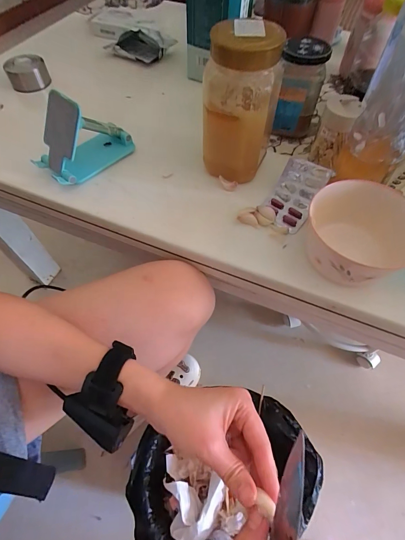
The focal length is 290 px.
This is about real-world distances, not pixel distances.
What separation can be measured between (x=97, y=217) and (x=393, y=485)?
2.537ft

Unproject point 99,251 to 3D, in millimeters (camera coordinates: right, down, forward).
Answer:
(-307, -56, 880)

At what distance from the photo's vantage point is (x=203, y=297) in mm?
353

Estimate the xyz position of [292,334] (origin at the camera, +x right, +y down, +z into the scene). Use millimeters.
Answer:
(242, 171, 788)

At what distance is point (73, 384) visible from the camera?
289mm

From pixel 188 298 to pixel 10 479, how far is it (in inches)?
10.55

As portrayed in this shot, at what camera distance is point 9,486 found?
0.312 m

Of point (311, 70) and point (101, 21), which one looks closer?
point (311, 70)

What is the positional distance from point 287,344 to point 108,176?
1.983 feet

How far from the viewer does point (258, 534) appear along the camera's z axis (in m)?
0.202

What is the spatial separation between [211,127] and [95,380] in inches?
12.10

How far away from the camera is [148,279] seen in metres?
0.331

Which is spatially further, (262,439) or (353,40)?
(353,40)

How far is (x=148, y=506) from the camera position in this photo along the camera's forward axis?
0.396 meters

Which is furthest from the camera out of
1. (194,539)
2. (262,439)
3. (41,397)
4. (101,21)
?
(101,21)

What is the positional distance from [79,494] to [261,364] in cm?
48.0

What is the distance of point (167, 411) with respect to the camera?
24.7 centimetres

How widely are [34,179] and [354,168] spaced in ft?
1.323

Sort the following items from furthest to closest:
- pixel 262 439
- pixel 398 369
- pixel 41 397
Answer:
pixel 398 369 > pixel 41 397 > pixel 262 439

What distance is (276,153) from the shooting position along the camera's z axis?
444 millimetres

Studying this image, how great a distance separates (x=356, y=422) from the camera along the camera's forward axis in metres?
0.670

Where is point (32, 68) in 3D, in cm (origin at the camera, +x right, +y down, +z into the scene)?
(-29.0, -34.4, 50.4)

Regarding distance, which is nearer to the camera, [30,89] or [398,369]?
[30,89]
